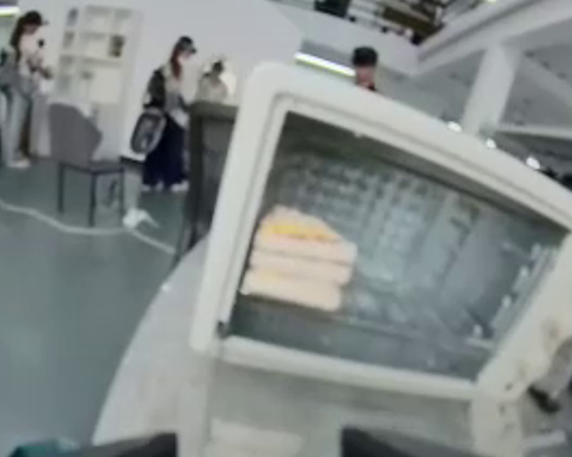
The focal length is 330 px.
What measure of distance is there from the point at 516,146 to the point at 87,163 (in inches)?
133.10

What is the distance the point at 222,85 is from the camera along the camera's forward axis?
11.478ft

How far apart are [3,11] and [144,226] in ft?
11.637

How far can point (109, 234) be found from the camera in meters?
1.988

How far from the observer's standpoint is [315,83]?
215 millimetres

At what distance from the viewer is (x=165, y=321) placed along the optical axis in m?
0.334

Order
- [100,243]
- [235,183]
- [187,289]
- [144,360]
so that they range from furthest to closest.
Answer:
[100,243], [187,289], [144,360], [235,183]

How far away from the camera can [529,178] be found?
250 millimetres

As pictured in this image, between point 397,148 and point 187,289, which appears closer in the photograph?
point 397,148

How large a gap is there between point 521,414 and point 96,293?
65.99 inches

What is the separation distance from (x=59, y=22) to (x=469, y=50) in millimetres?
4461

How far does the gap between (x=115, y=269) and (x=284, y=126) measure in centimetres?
174.3

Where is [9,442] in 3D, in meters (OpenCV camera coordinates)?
(-0.855, 0.646, 0.667)

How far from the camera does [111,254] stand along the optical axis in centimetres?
179.3

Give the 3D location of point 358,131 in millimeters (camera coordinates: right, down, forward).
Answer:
(52, -70, 232)

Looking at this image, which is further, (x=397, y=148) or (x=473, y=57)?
(x=473, y=57)

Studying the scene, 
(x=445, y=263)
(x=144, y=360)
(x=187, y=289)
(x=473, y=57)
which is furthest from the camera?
(x=473, y=57)

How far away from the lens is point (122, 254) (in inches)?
72.13

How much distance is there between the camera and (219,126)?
0.801 metres

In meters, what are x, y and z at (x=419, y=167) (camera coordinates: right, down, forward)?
(0.123, -0.057, 0.295)

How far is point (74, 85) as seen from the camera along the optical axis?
10.585ft

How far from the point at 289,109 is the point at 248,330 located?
0.207 meters
